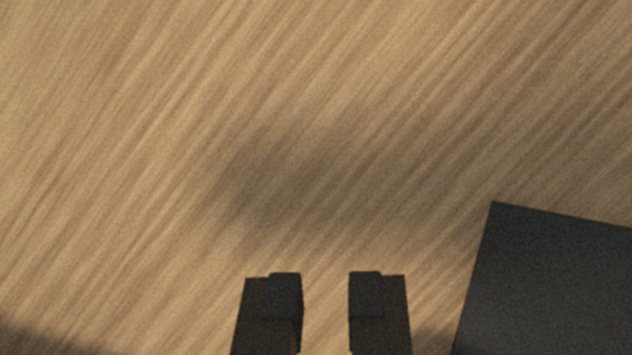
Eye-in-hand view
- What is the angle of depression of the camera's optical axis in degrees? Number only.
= 74
